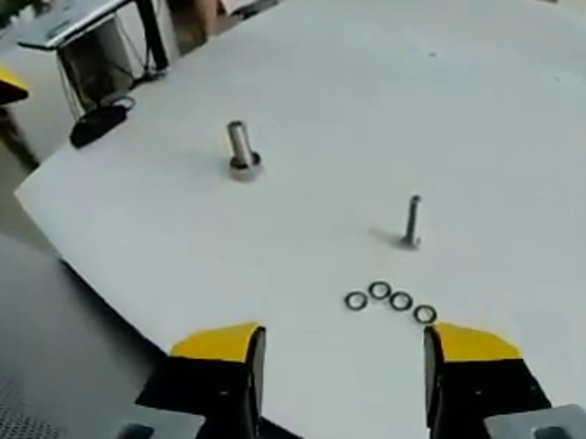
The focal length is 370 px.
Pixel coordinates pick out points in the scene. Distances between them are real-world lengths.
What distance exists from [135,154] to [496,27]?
2.442ft

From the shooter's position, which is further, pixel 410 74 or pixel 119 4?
pixel 119 4

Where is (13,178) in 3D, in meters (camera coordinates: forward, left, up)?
(1.860, 1.805, 0.177)

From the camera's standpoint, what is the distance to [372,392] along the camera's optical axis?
238 mm

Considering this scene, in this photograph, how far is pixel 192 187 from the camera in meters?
0.414

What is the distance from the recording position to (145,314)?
309 millimetres

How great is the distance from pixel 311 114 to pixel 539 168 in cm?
29.9

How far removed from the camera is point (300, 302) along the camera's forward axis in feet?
0.977

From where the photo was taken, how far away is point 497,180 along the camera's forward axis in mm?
347

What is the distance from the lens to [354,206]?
358 millimetres

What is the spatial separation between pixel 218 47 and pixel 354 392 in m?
0.697

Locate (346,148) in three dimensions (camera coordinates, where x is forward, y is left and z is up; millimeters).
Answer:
(418, -61, 81)

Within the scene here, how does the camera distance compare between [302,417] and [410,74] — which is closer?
[302,417]

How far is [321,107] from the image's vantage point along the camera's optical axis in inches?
19.13

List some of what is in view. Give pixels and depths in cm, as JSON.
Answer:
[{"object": "tabletop", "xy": [81, 13], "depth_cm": 56.4}]

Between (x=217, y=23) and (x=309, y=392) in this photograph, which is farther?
(x=217, y=23)

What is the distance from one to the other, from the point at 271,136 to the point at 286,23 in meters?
0.444

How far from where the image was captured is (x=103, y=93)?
7.348ft
